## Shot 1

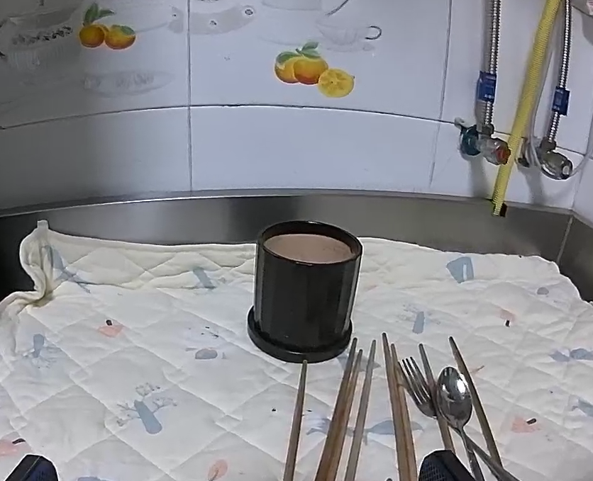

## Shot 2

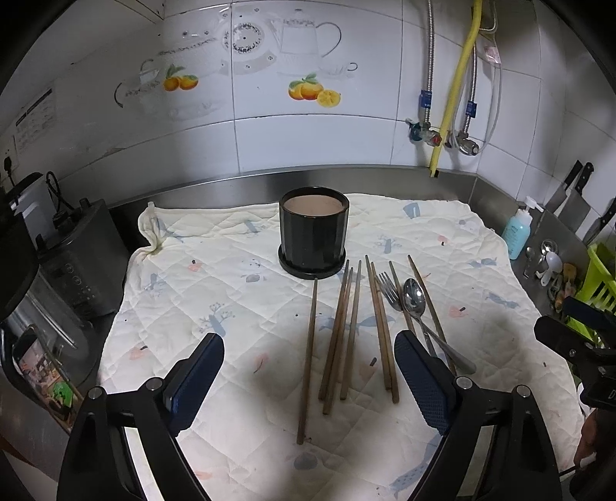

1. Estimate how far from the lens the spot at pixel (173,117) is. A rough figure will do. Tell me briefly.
The camera is 311 mm from the spot at pixel (173,117).
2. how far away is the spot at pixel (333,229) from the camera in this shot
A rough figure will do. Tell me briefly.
Approximately 323 mm.
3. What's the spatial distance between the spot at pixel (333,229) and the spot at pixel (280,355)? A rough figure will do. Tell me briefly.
It's about 179 mm.
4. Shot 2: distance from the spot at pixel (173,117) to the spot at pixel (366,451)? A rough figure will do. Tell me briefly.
Somewhere around 564 mm.
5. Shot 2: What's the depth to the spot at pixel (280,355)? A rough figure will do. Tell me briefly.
Roughly 274 mm from the viewpoint.
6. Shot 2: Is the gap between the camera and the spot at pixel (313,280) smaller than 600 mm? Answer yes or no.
yes
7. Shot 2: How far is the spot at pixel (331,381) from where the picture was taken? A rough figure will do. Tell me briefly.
Looks like 246 mm.
